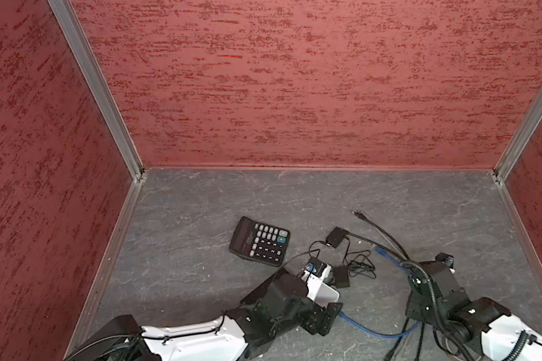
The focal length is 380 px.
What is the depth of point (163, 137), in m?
1.177
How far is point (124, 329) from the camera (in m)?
0.467
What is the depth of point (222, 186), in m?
1.200
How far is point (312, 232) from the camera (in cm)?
108.8
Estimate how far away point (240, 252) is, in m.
1.009
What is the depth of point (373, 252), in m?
1.045
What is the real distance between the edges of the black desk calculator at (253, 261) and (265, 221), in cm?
11.7
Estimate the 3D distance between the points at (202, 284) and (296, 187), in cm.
41.1
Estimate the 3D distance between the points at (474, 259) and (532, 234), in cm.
24.6
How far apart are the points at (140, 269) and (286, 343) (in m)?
0.436
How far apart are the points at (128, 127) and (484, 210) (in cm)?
109.8
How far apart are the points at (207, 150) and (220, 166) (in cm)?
7.3
